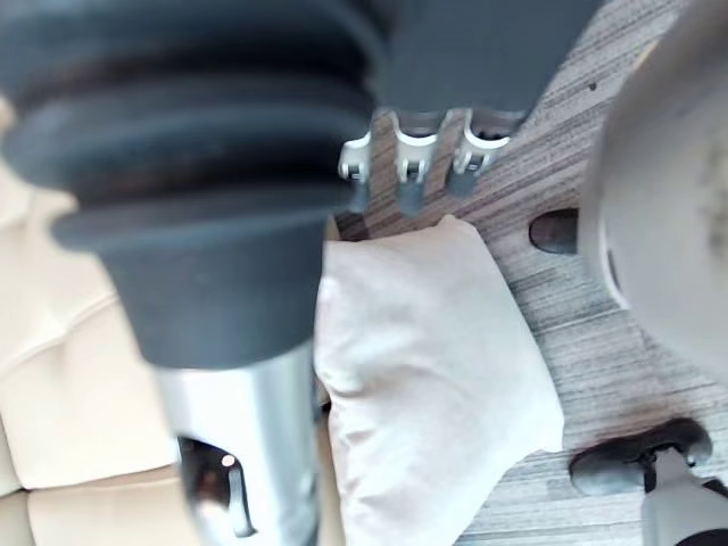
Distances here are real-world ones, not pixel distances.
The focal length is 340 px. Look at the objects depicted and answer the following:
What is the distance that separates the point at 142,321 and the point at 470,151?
12.3cm

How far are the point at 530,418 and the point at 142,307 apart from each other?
0.46 m

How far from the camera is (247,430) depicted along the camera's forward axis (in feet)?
0.24

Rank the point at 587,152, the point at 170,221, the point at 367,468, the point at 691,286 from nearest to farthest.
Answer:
the point at 170,221, the point at 691,286, the point at 367,468, the point at 587,152

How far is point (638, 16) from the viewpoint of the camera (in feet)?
1.54

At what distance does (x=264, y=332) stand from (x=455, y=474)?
1.069ft

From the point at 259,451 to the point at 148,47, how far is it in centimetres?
7.4

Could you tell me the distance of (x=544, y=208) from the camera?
53.4cm

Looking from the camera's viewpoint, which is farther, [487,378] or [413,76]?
[487,378]

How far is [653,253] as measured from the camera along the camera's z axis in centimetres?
13.9

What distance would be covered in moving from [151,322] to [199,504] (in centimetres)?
4.1

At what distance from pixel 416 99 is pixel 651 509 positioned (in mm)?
546

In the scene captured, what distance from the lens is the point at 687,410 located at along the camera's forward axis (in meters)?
0.47

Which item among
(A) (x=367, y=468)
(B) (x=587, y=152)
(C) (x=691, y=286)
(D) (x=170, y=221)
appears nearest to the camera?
(D) (x=170, y=221)

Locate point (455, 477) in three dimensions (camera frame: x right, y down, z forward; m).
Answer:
(0.094, 0.179, 0.323)

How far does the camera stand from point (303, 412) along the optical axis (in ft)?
0.26

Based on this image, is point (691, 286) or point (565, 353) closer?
point (691, 286)

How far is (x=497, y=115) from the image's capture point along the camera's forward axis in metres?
0.10

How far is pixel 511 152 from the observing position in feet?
1.81

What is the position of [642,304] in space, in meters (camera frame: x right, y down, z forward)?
(0.134, 0.008, 0.158)

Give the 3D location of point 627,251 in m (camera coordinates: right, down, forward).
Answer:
(0.123, -0.016, 0.154)

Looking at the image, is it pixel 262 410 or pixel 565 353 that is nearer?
pixel 262 410

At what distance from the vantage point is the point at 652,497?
399 millimetres
